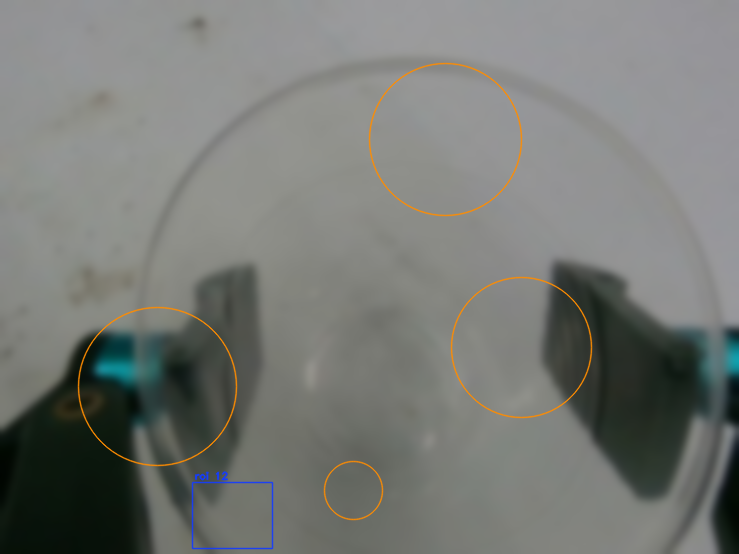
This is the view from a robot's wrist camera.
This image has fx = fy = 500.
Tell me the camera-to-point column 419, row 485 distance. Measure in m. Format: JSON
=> {"result_m": 0.125}
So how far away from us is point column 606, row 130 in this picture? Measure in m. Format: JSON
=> {"result_m": 0.188}
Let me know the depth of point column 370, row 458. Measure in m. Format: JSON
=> {"result_m": 0.128}
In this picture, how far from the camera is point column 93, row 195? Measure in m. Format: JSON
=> {"result_m": 0.170}
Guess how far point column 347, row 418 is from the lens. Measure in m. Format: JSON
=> {"result_m": 0.134}
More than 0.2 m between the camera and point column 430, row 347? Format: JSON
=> {"result": false}
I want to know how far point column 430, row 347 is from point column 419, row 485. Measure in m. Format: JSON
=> {"result_m": 0.039}
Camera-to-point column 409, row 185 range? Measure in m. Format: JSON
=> {"result_m": 0.176}
